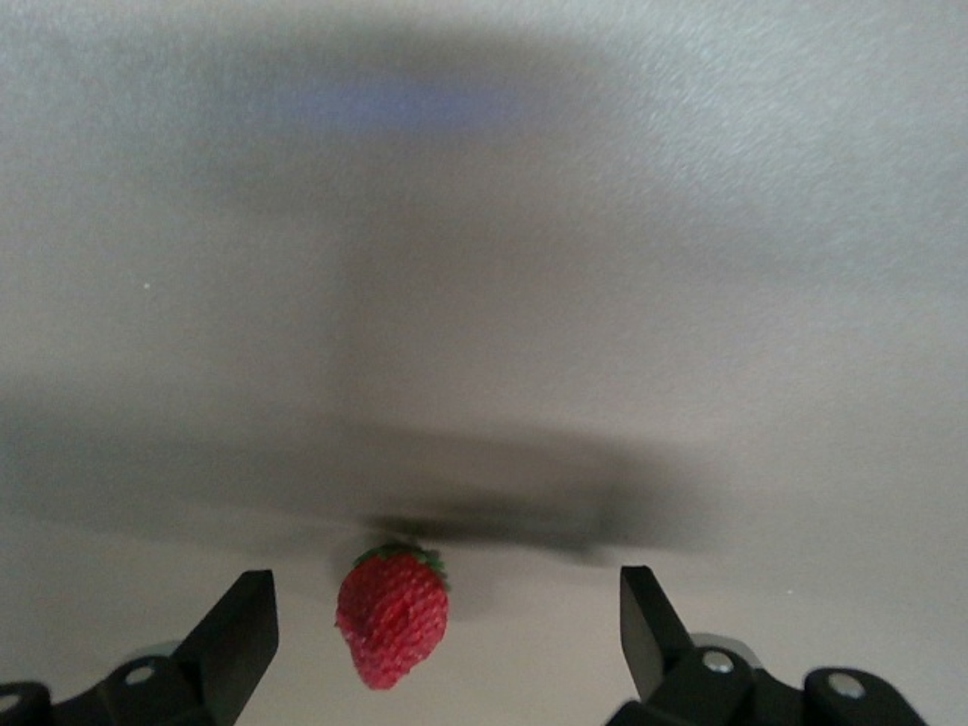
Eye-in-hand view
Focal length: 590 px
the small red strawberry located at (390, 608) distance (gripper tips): 1.8 centimeters.
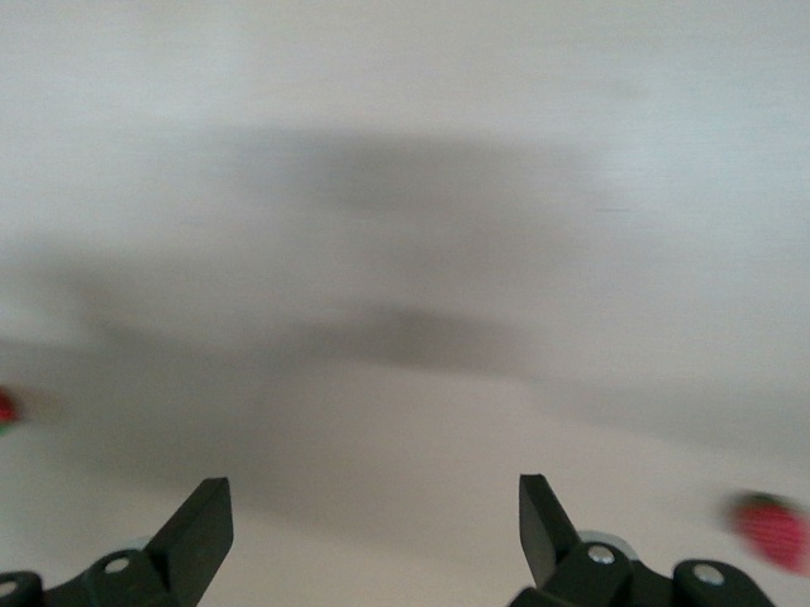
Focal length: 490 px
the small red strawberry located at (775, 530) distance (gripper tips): 21.7 centimeters.
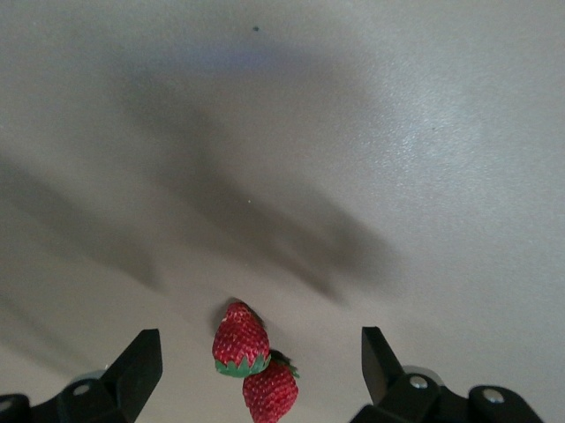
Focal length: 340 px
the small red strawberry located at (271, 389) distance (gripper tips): 3.8 centimeters.
